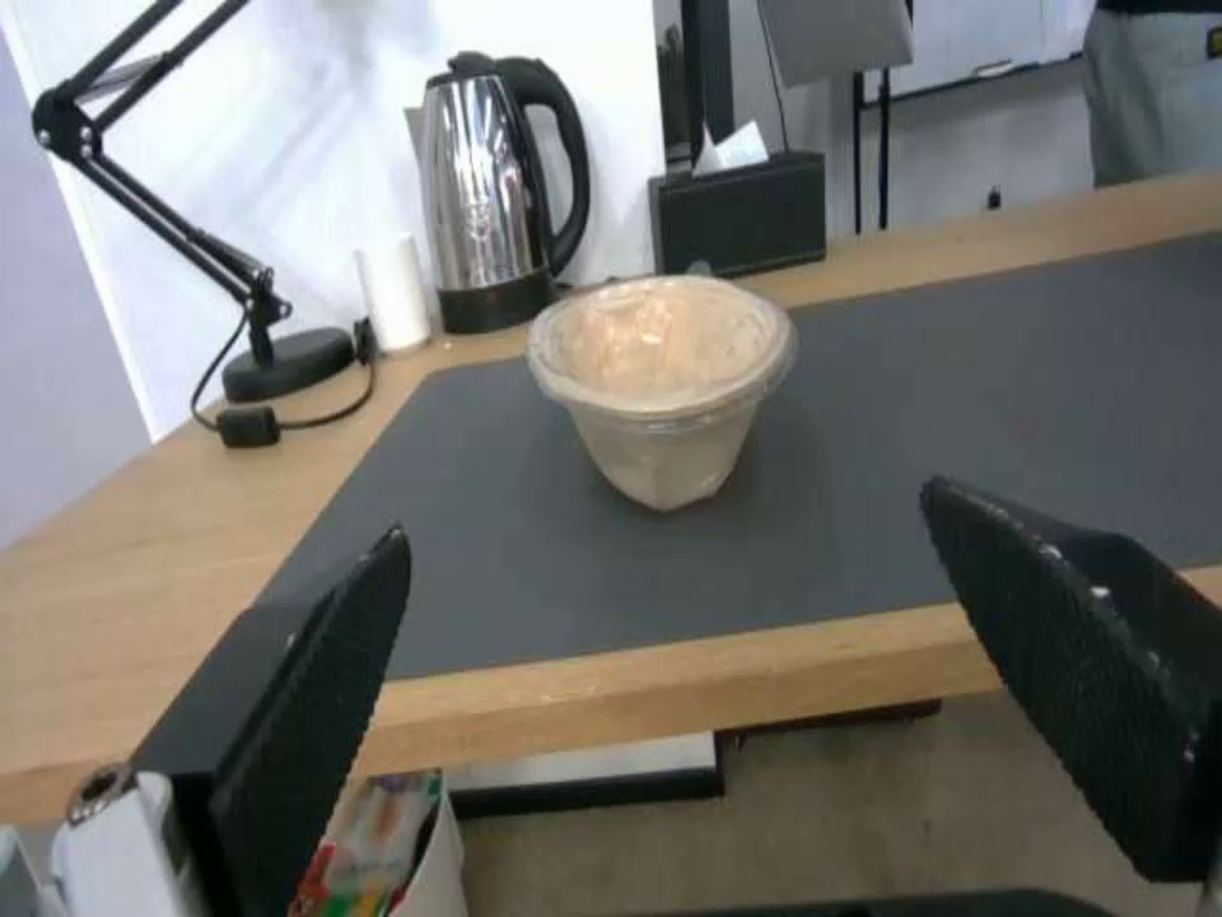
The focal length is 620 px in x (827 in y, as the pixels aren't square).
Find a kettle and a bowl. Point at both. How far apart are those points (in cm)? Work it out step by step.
Kettle: at (498, 250), depth ≈ 71.5 cm
Bowl: at (663, 364), depth ≈ 42.0 cm
Difference in the image plane ≈ 21.8 cm
Depth difference = 71.5 - 42.0 = 29.5 cm
Distance = sqrt(difference in the image plane^2 + depth difference^2) = sqrt(21.8^2 + 29.5^2) = 36.7 cm
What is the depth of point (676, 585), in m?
0.282
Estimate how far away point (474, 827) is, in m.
1.233
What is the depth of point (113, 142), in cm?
81.3
